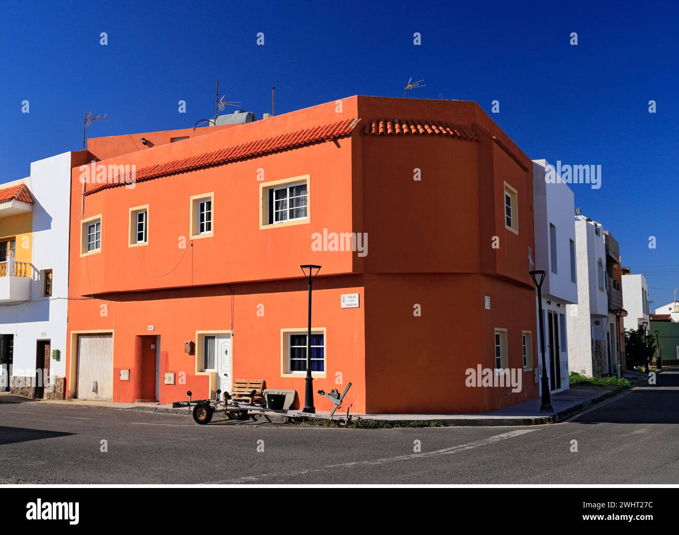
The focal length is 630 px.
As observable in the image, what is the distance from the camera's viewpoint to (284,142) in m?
18.5

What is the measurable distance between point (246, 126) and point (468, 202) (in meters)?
7.53

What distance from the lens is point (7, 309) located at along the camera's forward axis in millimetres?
27906

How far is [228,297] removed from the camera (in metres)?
19.7

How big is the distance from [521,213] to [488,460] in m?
12.9

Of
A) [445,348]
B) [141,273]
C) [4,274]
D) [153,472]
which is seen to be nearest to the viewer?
[153,472]

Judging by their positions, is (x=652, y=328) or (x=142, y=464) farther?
(x=652, y=328)

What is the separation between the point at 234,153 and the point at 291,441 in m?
10.3

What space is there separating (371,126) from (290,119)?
2955mm

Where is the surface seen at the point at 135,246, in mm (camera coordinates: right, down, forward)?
(-7120, -746, 21891)

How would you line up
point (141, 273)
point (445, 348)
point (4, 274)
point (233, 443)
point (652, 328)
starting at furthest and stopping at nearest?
point (652, 328), point (4, 274), point (141, 273), point (445, 348), point (233, 443)

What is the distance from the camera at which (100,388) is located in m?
23.4

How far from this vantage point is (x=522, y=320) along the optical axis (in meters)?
21.8

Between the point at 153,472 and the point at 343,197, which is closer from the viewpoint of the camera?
the point at 153,472

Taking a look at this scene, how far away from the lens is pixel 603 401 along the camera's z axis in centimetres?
2336

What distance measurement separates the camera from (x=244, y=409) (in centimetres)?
1573

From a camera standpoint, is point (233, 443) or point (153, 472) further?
point (233, 443)

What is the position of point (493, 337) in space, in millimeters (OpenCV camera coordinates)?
(4458, 2036, 18156)

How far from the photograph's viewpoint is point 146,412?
19.4 meters

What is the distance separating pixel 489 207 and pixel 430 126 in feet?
9.27

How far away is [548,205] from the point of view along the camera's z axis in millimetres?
23984

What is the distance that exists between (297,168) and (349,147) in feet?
6.12

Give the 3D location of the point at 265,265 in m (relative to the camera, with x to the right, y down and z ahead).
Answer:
(-2.19, -0.05, 18.47)
